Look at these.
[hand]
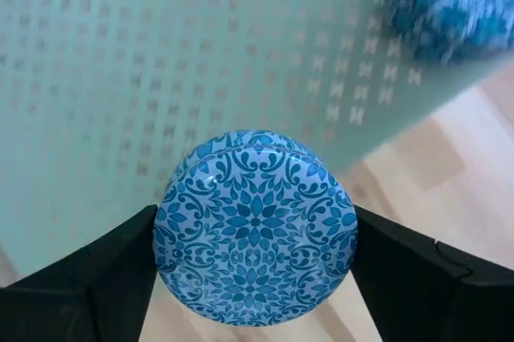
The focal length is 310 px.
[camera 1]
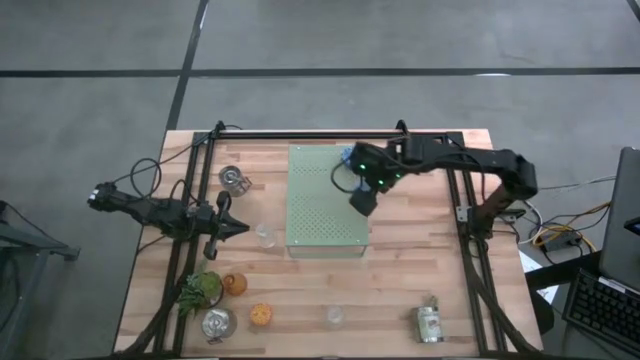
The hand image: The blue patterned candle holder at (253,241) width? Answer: The blue patterned candle holder at (253,241) has a width of 6.2 centimetres.
